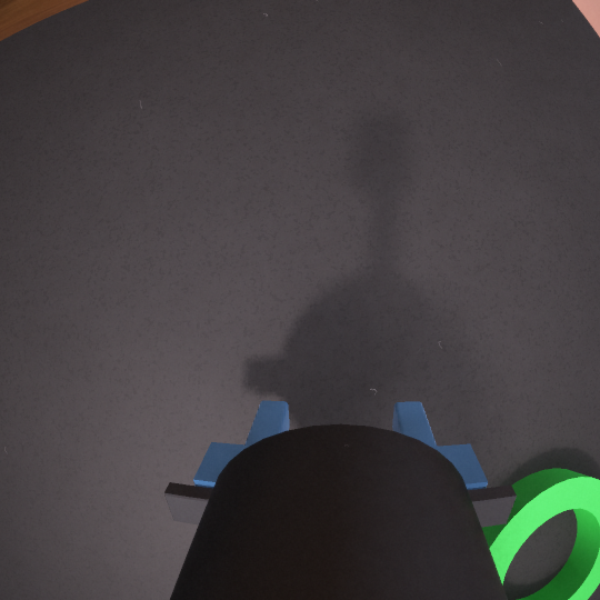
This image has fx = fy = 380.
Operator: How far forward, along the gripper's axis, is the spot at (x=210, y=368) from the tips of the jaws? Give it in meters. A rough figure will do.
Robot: 0.02 m
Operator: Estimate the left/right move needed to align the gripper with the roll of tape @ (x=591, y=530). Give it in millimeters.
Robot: 160 mm to the right
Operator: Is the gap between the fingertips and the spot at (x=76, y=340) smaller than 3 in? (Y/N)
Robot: N
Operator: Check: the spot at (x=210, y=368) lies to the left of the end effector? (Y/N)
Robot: Y
